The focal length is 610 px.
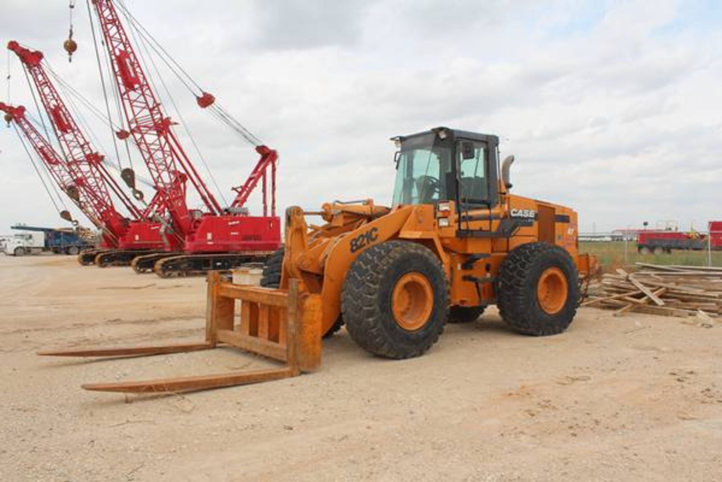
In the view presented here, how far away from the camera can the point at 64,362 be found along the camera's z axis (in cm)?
689

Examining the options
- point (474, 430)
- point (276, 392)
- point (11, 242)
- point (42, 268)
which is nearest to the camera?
point (474, 430)

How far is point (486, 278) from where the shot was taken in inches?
331

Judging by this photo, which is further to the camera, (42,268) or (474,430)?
(42,268)

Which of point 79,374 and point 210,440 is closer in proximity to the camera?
point 210,440

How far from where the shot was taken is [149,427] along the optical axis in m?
4.60

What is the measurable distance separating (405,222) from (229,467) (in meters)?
4.24

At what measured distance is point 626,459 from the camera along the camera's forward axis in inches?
158

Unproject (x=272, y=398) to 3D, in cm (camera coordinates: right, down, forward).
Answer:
(-77, 138, 534)

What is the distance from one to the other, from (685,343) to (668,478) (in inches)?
190

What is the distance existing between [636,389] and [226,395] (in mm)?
3778

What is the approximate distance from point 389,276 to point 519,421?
7.50 feet

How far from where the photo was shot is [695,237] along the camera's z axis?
33875mm

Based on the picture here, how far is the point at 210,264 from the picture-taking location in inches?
953

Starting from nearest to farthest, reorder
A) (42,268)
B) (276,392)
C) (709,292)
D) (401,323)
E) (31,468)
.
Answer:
1. (31,468)
2. (276,392)
3. (401,323)
4. (709,292)
5. (42,268)

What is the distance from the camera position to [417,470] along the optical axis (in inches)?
151

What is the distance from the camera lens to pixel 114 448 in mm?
4180

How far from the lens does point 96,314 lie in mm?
11602

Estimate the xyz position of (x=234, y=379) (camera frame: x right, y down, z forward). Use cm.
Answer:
(-117, 128, 565)

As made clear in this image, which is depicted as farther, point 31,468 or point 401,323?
point 401,323

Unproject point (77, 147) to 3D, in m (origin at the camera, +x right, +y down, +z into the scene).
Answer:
(-16.42, -5.44, 35.28)

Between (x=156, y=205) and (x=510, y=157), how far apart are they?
22.7 metres

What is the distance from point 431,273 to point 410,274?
0.36 m
